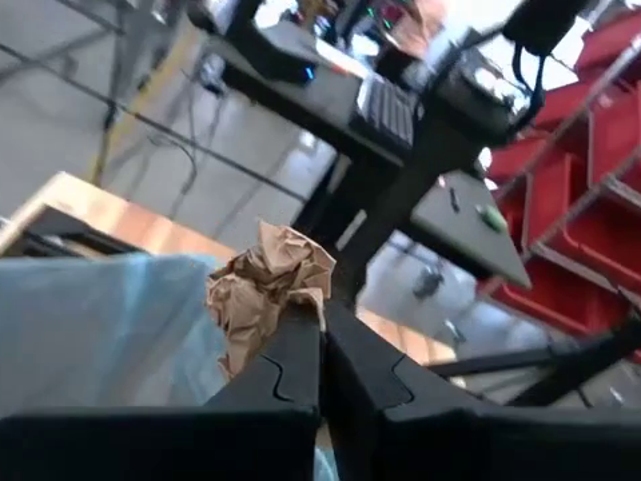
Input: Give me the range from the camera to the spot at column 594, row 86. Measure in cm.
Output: Approx. 195.7 cm
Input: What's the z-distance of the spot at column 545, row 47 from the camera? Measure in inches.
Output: Approx. 14.9 in
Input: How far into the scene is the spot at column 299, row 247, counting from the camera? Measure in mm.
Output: Approx. 118 mm
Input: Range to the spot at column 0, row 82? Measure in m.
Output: Approx. 1.926 m
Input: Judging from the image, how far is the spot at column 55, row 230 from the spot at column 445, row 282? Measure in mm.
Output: Approx. 2251 mm
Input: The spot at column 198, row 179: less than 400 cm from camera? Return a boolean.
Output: True
